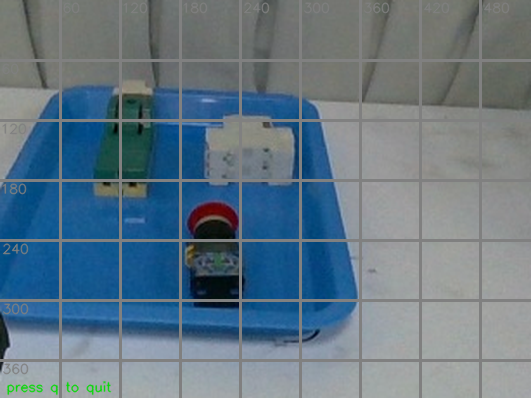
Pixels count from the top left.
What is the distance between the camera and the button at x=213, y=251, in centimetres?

47.2

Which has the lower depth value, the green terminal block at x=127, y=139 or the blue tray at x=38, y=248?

blue tray

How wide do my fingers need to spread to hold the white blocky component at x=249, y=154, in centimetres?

7.6

